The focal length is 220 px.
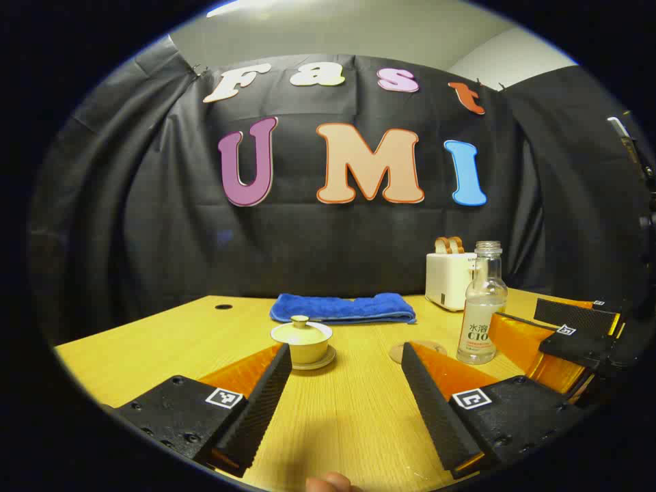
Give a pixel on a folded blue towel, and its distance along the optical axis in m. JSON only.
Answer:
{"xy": [343, 308], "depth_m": 0.466}

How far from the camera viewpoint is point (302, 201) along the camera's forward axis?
0.65 metres

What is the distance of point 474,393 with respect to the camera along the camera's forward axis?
55 millimetres

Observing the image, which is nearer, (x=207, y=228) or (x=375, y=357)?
(x=375, y=357)

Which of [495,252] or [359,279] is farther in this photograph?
[359,279]

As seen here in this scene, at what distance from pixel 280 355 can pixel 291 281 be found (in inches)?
22.40

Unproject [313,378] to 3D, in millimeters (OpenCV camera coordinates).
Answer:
(-24, 191, 234)

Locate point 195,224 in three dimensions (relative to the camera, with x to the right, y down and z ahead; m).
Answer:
(-0.461, -0.086, 0.665)

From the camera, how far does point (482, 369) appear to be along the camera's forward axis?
19.2cm

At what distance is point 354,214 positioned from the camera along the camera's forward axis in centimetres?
64.7

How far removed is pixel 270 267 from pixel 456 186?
685 mm

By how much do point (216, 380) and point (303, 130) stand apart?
74.3 centimetres

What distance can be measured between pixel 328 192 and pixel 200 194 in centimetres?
44.9

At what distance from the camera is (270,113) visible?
2.052ft

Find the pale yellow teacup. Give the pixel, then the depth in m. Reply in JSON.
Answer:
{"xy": [301, 342], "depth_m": 0.244}

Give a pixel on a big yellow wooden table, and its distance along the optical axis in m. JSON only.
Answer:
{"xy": [349, 408], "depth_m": 0.167}

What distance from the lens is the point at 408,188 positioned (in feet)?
2.09

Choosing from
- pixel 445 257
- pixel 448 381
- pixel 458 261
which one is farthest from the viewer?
pixel 445 257

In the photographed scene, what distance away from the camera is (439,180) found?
634 mm

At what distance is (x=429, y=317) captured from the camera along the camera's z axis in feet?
1.48
